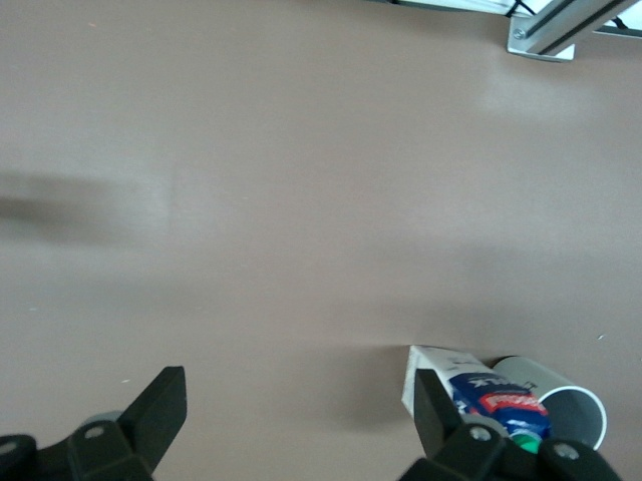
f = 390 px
farther of the cup located at 563,406 and the milk located at 471,385 ... The cup.
the surface at 262,360 camera distance ... 0.461 m.
point-to-point distance the surface at 338,442–the surface at 610,137 ... 0.498 m.
distance the cup located at 563,406 to the milk located at 471,385 ... 0.170 m.
closest to lens, the surface at 453,459 or the surface at 506,114 ... The surface at 453,459.
viewer distance to the surface at 610,137 ... 0.469 m.
